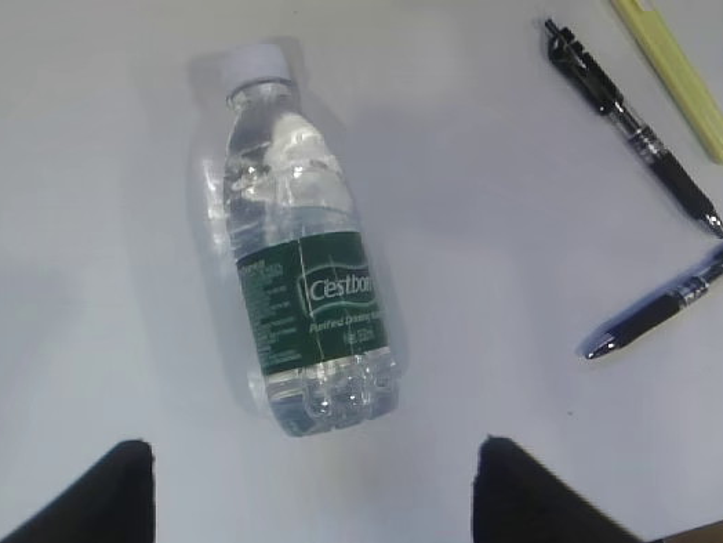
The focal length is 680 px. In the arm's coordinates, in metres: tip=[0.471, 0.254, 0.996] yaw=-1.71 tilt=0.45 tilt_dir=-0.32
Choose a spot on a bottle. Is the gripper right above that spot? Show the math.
Bottle: pixel (302, 290)
Spot straight below the gripper: (274, 411)
Offset right in the image ≈ 0.011 m
Offset up in the image ≈ 0.052 m
Image right, in the arm's axes = (cos(yaw), sin(yaw)) = (cos(-1.71), sin(-1.71)) = (-0.139, -0.990)
Image up, in the arm's axes = (-sin(yaw), cos(yaw)) = (0.990, -0.139)
Move = offset right * image right + offset up * image up = 0.011 * (-0.139, -0.990) + 0.052 * (0.990, -0.139) = (0.050, -0.018) m
Target = tip + move = (0.471, 0.254) + (0.050, -0.018) = (0.521, 0.236) m
Length of the move = sqrt(0.050^2 + (-0.018)^2) = 0.053 m
Lined up (within 0.02 m)? 0.053 >= 0.02, so no
